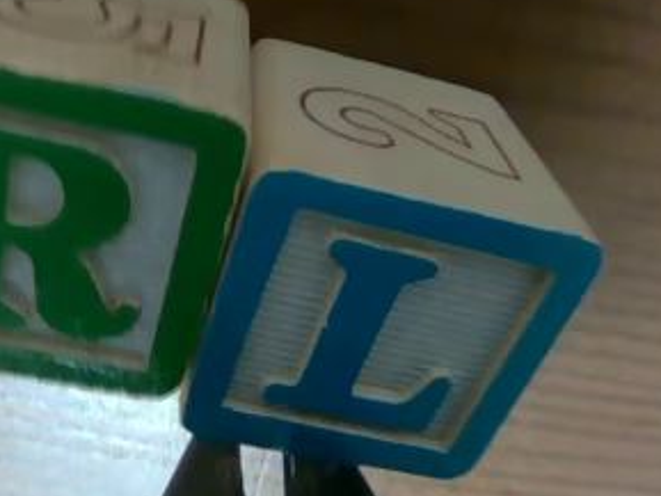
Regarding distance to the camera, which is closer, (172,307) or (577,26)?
(172,307)

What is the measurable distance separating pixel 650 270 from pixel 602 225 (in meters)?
0.011

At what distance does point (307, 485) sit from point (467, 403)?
0.017 meters

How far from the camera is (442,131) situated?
72 millimetres

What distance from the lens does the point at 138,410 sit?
0.364ft

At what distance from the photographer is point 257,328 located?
64 millimetres

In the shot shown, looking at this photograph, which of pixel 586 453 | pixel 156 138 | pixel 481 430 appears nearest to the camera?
pixel 156 138

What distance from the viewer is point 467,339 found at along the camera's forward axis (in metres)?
0.068

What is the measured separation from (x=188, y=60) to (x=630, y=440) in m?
0.097

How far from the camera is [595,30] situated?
84 millimetres

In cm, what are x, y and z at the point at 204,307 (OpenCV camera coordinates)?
(-1.1, 0.5, 6.2)

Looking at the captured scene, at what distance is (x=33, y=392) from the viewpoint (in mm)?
107

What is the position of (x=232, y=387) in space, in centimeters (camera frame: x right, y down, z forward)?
(-0.9, 1.3, 6.8)

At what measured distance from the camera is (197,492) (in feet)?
0.236

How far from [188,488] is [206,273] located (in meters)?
0.025

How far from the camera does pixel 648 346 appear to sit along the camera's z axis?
112 mm

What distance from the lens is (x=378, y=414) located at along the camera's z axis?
7.2 centimetres

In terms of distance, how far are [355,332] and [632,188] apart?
0.160ft

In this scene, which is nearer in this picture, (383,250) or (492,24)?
(383,250)

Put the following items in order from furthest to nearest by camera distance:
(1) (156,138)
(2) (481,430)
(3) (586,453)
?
(3) (586,453)
(2) (481,430)
(1) (156,138)

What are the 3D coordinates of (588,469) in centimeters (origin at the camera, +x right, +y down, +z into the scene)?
(4.1, 3.5, 12.6)

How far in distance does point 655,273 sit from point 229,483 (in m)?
0.064

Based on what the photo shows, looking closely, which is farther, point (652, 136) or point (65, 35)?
point (652, 136)
